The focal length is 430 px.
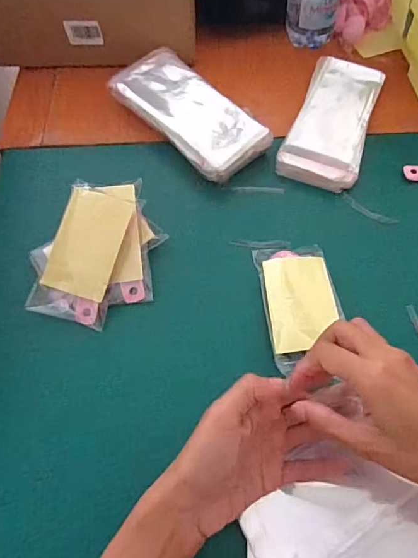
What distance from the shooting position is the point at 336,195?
1.479 ft

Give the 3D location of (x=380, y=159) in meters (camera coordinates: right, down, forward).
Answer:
(0.197, -0.137, 0.466)

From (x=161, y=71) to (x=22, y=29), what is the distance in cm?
16.8

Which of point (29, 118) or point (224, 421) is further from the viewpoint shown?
point (29, 118)

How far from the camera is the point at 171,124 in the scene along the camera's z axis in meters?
0.451

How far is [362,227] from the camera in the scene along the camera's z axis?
1.423 feet

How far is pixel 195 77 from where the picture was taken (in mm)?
491

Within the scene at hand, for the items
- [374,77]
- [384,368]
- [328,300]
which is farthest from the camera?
[374,77]

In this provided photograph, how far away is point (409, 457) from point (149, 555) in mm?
164

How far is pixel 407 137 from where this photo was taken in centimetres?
47.8

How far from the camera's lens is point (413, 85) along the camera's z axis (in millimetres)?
513

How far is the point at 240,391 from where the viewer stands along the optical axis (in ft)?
0.935

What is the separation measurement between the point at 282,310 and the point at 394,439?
150 mm

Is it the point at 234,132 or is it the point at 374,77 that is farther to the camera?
the point at 374,77

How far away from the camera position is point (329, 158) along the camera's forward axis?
1.479ft

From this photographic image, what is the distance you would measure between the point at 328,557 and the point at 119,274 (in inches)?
10.72

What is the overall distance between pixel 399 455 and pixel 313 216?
253mm

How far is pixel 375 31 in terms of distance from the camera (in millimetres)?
559

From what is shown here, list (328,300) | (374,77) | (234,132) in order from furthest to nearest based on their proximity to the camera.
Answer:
1. (374,77)
2. (234,132)
3. (328,300)

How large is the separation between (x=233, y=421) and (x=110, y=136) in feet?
1.205

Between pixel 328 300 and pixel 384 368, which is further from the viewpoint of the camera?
pixel 328 300

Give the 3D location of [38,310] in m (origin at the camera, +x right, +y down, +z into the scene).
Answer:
(-0.151, 0.026, 0.413)

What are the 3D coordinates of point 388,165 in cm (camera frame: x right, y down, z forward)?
(20.5, -12.9, 46.4)
